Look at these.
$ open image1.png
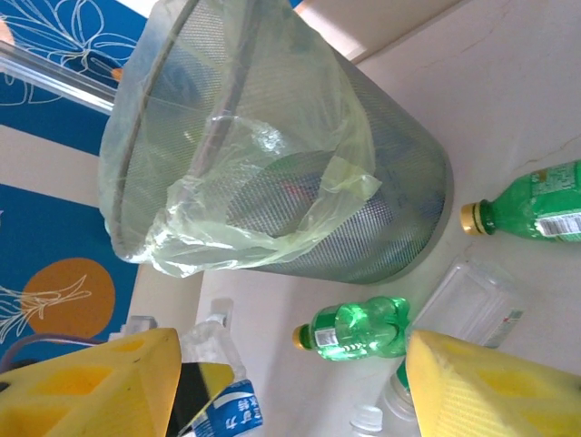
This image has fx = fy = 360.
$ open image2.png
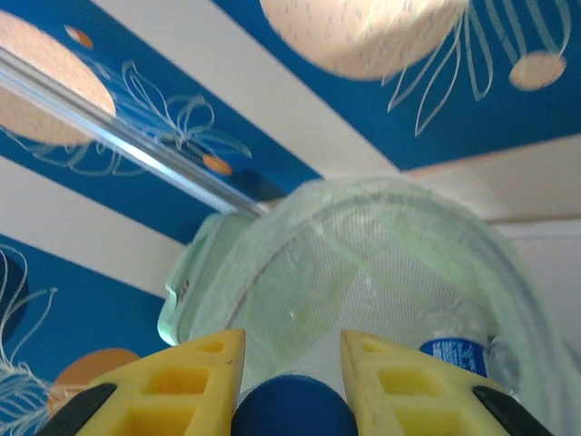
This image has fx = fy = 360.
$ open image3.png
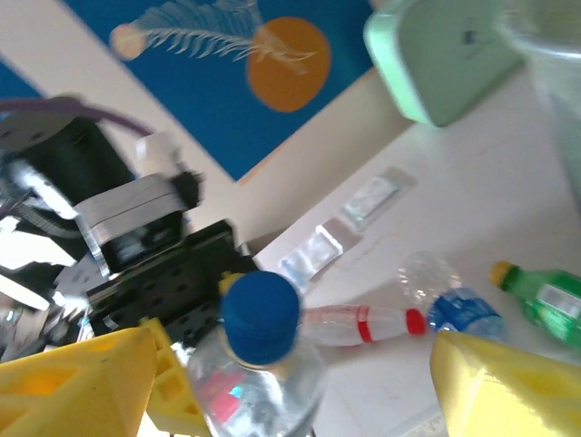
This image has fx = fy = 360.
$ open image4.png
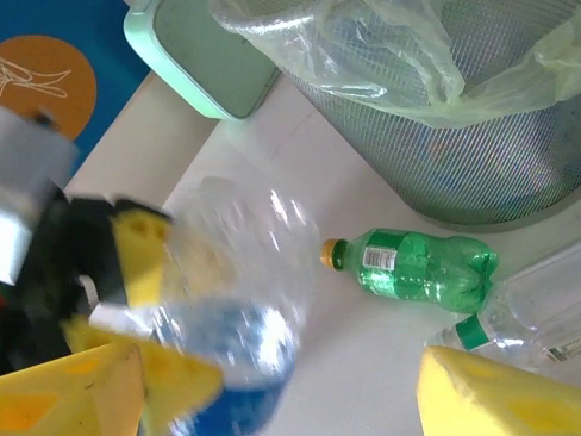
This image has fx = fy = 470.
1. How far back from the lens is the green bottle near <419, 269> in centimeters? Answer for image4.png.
About 38.8 centimeters
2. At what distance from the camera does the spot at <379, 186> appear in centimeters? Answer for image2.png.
About 24.5 centimeters
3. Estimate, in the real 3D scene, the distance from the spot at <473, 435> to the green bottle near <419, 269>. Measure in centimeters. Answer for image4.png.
About 32.5 centimeters
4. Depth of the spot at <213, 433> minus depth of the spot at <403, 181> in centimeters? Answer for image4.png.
About -18.2 centimeters
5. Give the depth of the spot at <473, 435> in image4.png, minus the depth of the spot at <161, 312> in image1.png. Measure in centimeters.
-71.7 centimeters
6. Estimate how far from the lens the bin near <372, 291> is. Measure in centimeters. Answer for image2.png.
About 34.5 centimeters
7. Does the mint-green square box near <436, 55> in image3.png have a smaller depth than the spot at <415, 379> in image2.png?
No
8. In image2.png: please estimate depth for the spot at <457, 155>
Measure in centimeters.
About 40.2 centimeters
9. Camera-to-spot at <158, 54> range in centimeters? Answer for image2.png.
About 42.5 centimeters
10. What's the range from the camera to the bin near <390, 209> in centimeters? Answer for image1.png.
About 32.2 centimeters
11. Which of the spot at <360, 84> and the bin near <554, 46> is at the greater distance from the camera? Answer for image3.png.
The spot at <360, 84>
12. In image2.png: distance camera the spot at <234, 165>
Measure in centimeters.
About 63.5 centimeters
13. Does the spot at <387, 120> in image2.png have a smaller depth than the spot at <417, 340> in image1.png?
No
